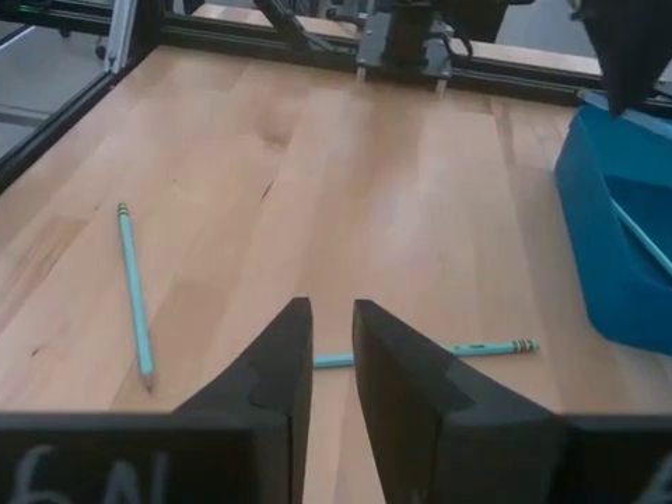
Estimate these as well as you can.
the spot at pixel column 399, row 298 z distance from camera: 35.4 cm
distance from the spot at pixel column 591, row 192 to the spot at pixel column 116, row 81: 53.6 cm
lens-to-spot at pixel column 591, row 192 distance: 39.8 cm
